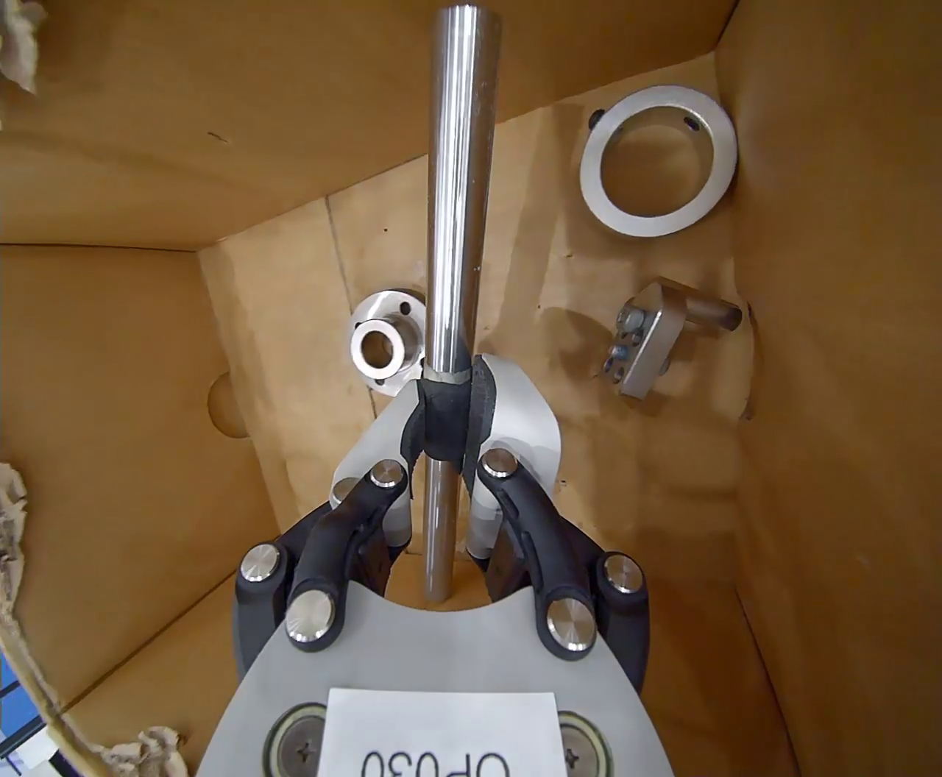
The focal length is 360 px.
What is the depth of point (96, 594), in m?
0.166
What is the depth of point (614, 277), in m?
0.147
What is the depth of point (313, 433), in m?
0.235
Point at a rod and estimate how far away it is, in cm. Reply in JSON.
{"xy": [466, 49], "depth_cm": 7.1}
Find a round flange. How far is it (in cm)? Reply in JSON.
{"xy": [387, 324], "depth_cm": 16.8}
